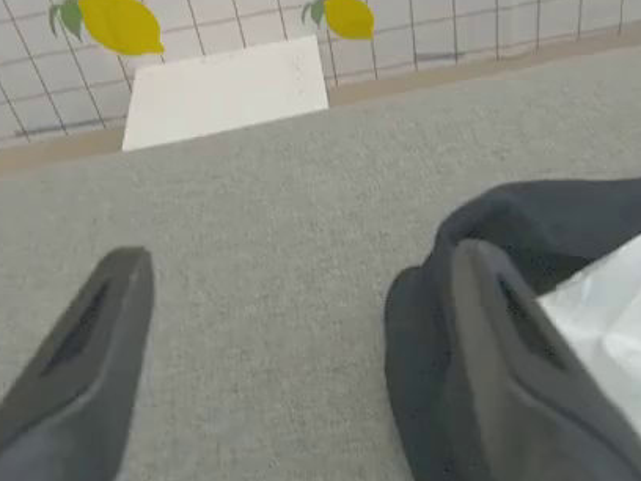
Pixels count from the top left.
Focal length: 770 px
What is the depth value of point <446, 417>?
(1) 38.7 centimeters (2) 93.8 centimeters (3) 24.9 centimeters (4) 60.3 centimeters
3
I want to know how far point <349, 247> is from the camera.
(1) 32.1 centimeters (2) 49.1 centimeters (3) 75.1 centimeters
1
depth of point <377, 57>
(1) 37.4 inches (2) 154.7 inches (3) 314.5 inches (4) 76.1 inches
1
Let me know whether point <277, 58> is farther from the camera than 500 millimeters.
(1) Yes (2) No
1
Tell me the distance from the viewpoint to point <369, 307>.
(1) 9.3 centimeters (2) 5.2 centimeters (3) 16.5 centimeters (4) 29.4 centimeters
4
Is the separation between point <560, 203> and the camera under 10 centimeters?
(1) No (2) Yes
1
